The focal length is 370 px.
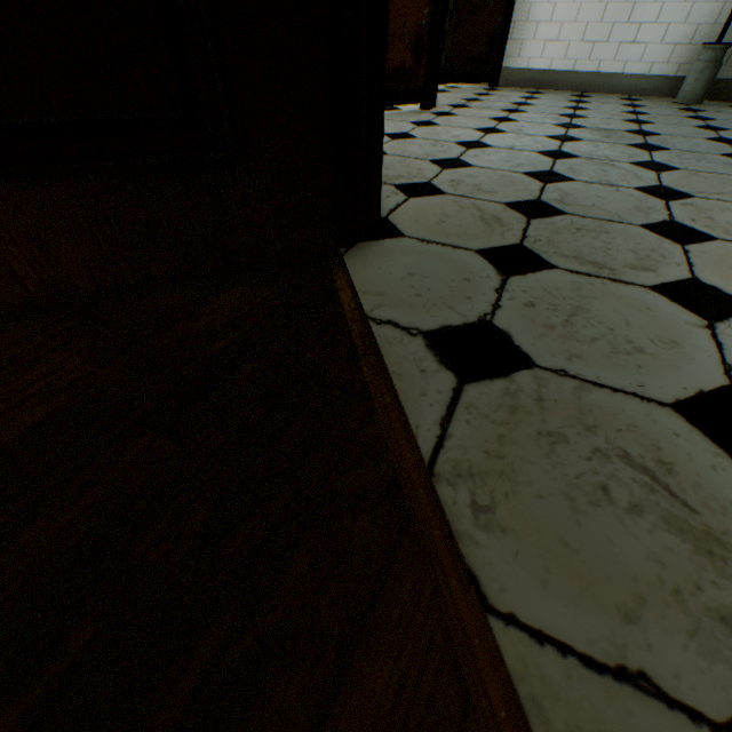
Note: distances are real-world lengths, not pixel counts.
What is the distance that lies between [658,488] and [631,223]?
1012 mm

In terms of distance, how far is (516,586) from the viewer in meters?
0.39

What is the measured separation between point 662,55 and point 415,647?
16.3 feet

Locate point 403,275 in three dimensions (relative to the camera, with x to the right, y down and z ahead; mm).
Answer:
(90, -220, 887)

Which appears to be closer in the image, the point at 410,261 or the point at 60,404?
the point at 60,404

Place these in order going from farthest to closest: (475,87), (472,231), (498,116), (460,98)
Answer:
1. (475,87)
2. (460,98)
3. (498,116)
4. (472,231)

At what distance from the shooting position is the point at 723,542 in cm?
43

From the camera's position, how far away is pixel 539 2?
3.41 m

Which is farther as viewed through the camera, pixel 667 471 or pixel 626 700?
pixel 667 471

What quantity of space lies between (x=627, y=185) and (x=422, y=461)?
1570 mm

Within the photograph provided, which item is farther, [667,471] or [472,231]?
[472,231]

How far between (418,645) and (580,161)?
6.69ft

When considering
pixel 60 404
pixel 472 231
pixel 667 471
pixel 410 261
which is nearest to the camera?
pixel 667 471

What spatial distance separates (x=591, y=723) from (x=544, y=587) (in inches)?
4.1

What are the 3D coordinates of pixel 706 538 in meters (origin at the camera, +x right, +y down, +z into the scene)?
(0.40, 0.20, 0.43)

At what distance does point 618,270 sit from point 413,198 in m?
0.69

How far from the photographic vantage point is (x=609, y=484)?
48cm

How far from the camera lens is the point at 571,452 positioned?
20.4 inches

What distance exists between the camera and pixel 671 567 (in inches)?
16.1

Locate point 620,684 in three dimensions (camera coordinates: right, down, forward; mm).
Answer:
(233, 291, 335)

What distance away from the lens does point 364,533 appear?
0.43 meters

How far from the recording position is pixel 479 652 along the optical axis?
345 mm

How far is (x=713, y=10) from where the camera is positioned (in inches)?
119
